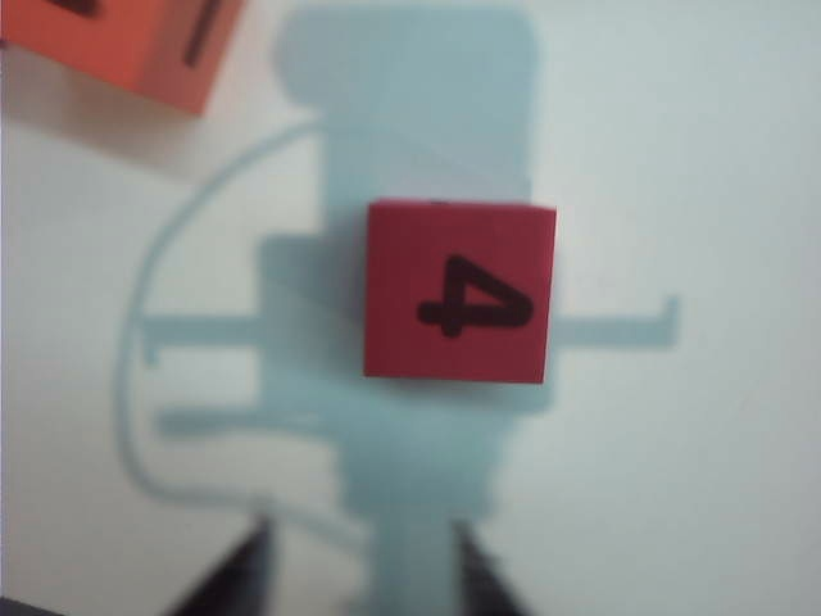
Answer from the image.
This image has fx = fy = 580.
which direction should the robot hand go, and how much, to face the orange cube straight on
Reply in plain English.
62 mm to the left and 59 mm up in the gripper frame.
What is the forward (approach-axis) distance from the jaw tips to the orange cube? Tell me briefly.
Close to 106 mm.
